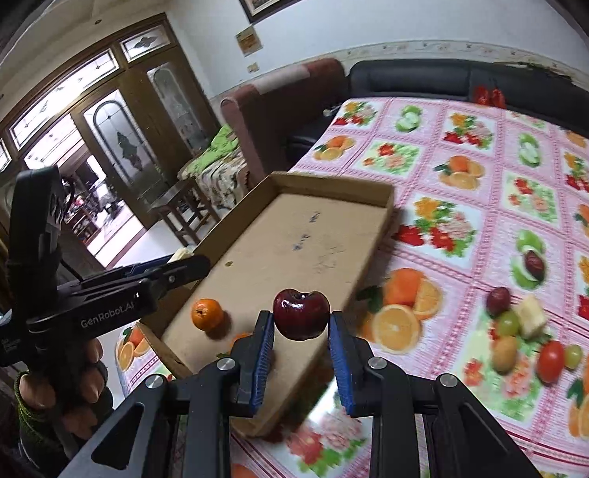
- pixel <374, 207>-pixel <307, 301> closer to camera: Pixel <307, 301>.
- pixel <495, 334> depth estimate: 6 inches.
- camera range to pixel <109, 323>: 4 inches.
- pixel <372, 93> range from camera: 52 inches.
